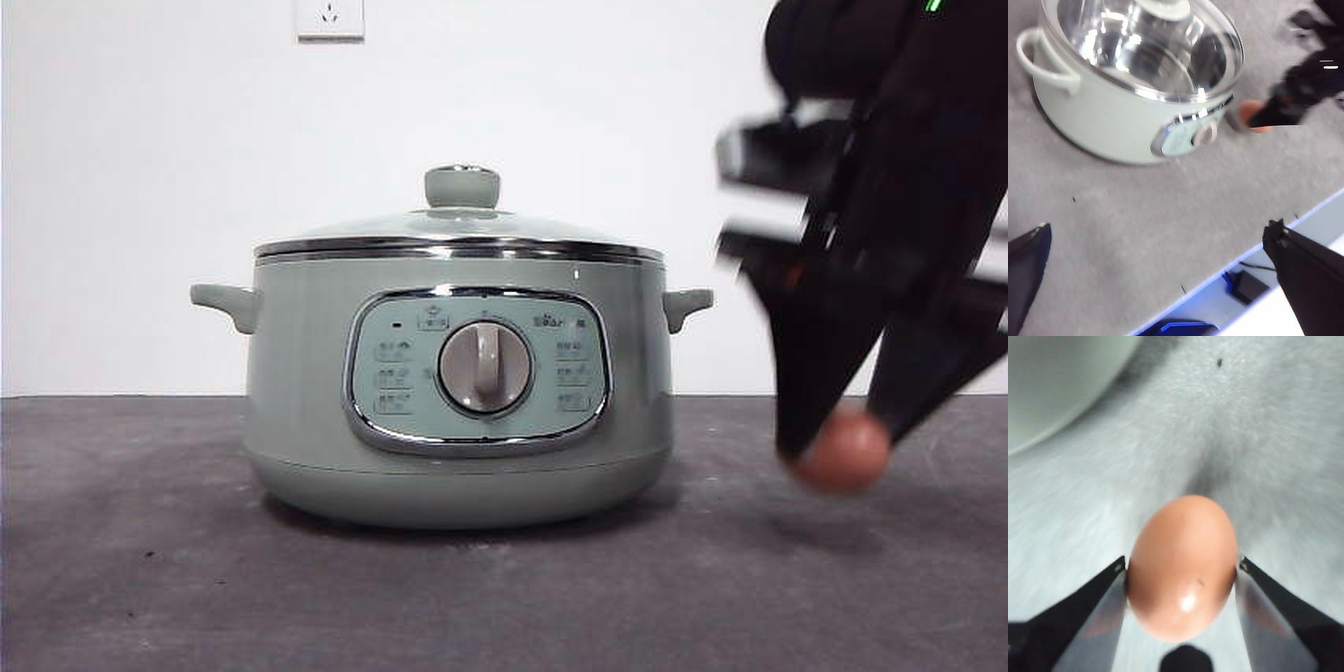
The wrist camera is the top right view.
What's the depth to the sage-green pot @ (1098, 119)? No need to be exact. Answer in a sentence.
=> The sage-green pot @ (1098, 119) has a depth from the camera of 33 centimeters.
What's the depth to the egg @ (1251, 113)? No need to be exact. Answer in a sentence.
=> The egg @ (1251, 113) has a depth from the camera of 50 centimeters.
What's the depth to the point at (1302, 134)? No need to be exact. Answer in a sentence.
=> The point at (1302, 134) has a depth from the camera of 60 centimeters.
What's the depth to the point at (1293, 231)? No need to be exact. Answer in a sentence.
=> The point at (1293, 231) has a depth from the camera of 12 centimeters.
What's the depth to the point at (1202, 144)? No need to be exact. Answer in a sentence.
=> The point at (1202, 144) has a depth from the camera of 39 centimeters.
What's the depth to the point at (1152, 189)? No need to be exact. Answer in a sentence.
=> The point at (1152, 189) has a depth from the camera of 41 centimeters.
